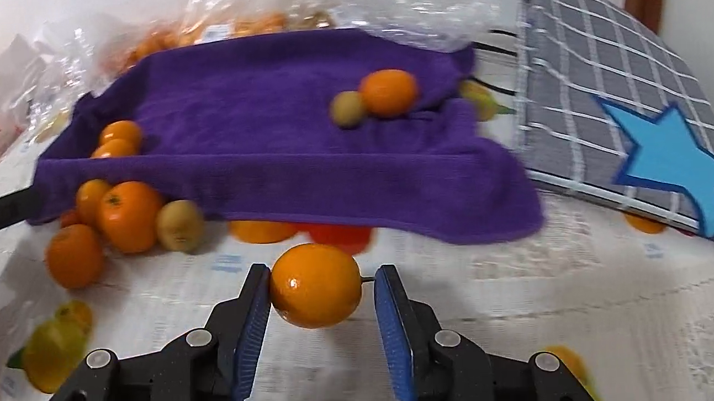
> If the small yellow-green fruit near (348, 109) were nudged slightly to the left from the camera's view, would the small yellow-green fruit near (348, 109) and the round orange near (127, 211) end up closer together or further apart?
closer together
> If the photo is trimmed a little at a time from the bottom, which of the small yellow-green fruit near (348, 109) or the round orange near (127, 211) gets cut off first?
the round orange
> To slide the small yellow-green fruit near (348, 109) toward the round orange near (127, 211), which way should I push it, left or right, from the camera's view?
left
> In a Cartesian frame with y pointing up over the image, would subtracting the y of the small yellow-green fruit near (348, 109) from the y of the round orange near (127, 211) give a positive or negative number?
negative
